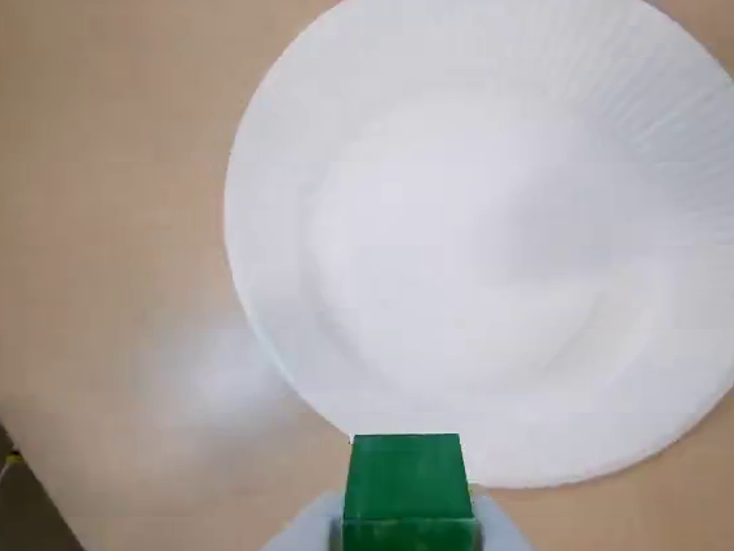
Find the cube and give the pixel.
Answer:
[404, 486]

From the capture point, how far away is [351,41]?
148 mm

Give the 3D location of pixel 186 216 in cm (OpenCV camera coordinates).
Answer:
(-7.6, -2.5, 18.9)

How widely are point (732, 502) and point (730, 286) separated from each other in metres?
0.100

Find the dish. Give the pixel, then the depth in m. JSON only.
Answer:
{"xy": [512, 222], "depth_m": 0.158}

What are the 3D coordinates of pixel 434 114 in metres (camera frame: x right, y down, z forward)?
(0.021, -0.051, 0.152)

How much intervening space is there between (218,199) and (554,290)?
0.431 feet

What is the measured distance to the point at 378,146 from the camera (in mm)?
159

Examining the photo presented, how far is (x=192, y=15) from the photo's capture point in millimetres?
162

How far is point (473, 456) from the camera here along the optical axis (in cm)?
18.6

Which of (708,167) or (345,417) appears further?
(345,417)

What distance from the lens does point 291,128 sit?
0.530ft

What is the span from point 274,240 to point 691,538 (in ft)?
0.706

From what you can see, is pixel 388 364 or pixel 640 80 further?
pixel 388 364

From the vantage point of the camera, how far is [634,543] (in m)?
0.197

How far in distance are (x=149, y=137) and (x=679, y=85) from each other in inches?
6.99

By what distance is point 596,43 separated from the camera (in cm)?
13.5

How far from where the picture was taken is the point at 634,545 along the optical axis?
0.647ft
